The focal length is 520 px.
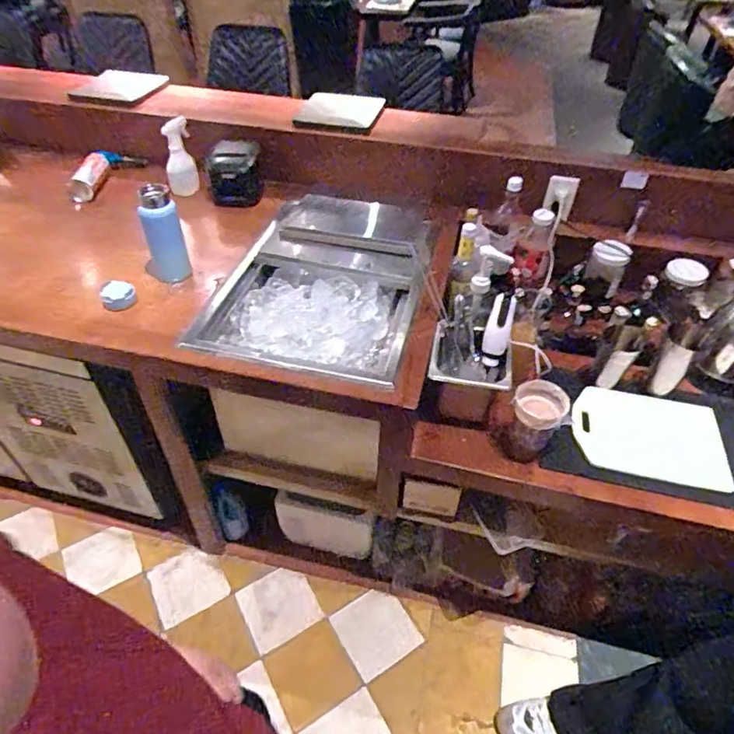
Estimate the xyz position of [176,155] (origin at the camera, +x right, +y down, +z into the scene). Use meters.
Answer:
(-0.525, -0.583, 1.449)

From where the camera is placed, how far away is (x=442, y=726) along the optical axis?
132.9 centimetres

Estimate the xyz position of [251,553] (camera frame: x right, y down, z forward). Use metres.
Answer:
(-0.360, 0.583, 1.636)

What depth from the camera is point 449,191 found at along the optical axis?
4.887ft

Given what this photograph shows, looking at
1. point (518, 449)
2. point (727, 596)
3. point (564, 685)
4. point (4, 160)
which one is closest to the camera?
point (518, 449)

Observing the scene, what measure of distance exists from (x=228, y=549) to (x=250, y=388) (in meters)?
0.828

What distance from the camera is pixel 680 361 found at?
1.122m

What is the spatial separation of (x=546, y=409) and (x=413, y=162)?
0.862 metres

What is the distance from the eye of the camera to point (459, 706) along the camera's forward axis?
1.358 meters

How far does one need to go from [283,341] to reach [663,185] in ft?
3.446

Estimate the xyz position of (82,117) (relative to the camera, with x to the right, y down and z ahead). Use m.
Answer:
(-0.798, -0.702, 1.473)

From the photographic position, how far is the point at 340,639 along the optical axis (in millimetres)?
1482

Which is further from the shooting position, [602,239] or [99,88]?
[99,88]

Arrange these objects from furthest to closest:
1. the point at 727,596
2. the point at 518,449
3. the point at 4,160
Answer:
1. the point at 4,160
2. the point at 727,596
3. the point at 518,449

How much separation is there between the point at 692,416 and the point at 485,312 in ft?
1.626

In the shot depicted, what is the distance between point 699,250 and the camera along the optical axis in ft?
4.389

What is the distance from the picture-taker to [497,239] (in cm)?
133.0

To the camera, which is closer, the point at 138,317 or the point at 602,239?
the point at 138,317

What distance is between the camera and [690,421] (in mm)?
1121

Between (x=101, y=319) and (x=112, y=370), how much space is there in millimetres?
122

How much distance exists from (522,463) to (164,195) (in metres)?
0.924

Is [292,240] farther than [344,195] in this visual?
No

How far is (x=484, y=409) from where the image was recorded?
108.7 cm
